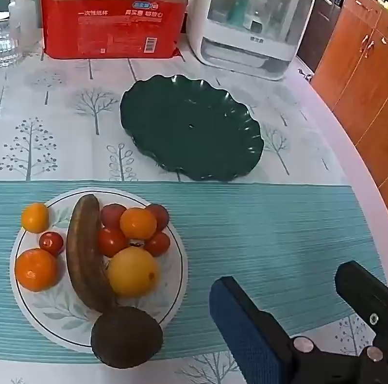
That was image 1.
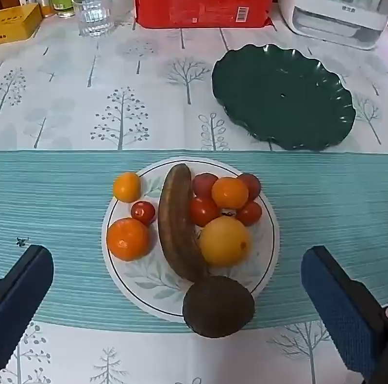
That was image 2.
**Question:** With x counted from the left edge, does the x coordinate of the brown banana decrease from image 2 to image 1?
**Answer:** Yes.

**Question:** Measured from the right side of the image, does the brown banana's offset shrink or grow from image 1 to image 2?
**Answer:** Shrink.

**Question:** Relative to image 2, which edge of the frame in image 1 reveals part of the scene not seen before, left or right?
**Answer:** Right.

